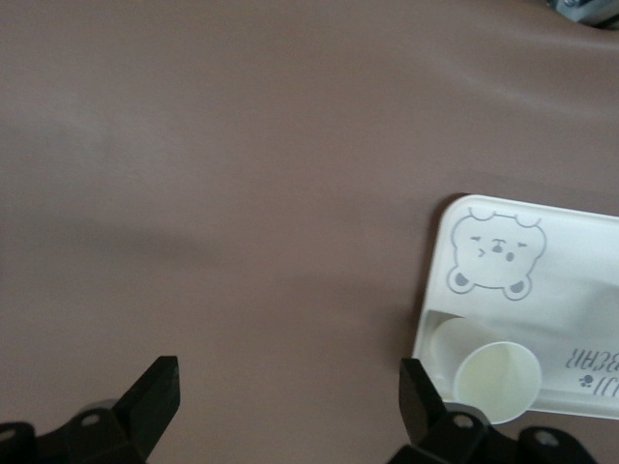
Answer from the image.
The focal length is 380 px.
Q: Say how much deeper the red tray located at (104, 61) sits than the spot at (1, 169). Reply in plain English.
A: I don't see the red tray anywhere in the frame.
